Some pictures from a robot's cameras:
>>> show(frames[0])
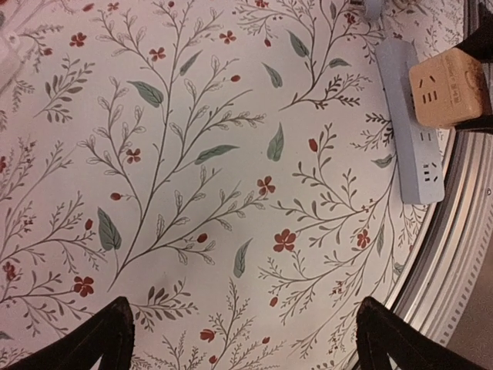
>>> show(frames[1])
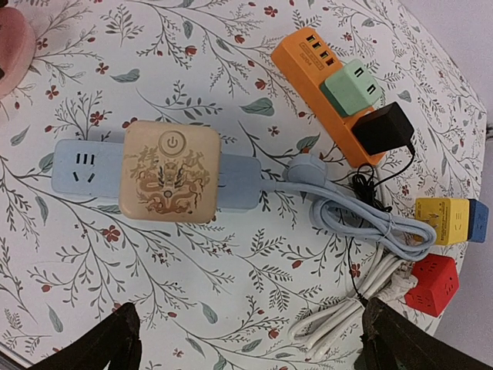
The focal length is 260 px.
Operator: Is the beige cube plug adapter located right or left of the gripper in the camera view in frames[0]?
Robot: right
